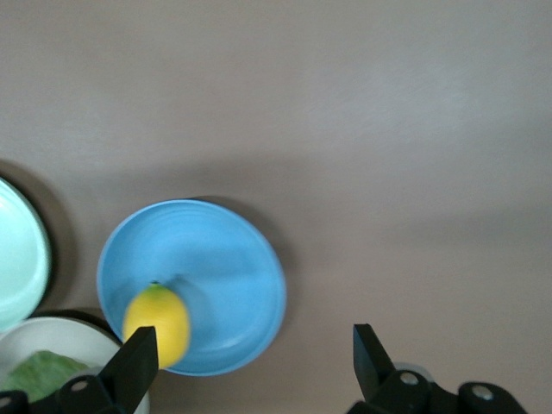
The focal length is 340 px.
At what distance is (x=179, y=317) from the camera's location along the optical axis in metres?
0.33

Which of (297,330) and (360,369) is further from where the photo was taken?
(297,330)

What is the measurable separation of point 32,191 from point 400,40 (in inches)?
16.24

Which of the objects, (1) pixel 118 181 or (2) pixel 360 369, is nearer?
(2) pixel 360 369

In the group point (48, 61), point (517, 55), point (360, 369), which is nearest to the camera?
point (360, 369)

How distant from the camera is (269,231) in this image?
353 millimetres

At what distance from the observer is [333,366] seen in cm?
37.8

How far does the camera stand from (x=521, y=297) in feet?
1.13

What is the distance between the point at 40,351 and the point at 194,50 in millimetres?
389

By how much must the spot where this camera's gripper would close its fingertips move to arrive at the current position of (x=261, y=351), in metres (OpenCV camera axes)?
(-0.007, 0.094, 0.192)

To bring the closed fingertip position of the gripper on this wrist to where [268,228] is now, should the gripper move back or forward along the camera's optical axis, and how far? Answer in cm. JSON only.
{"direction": "forward", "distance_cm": 18.8}

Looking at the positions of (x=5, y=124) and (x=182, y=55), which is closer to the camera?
(x=182, y=55)

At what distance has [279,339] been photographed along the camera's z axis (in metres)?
0.38

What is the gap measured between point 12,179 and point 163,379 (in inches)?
11.27

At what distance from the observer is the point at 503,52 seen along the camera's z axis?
0.30 m

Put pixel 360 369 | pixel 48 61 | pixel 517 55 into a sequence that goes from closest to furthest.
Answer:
1. pixel 360 369
2. pixel 517 55
3. pixel 48 61

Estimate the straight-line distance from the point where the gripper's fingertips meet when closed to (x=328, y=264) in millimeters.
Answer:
201

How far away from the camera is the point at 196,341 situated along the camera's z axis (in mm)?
377

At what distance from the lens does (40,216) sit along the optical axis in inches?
14.59

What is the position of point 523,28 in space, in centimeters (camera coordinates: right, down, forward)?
(22.0, -16.2, 29.7)

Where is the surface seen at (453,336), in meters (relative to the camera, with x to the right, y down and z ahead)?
(0.190, 0.140, 0.359)

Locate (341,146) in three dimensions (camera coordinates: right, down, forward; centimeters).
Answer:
(6.3, -6.1, 33.0)

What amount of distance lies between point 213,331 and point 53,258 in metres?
0.20

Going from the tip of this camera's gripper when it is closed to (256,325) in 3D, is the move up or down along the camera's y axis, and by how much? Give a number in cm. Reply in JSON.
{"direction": "down", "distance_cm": 6.8}

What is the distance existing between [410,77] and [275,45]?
132 mm

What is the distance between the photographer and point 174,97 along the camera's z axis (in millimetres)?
333

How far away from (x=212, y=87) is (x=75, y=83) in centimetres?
14.3
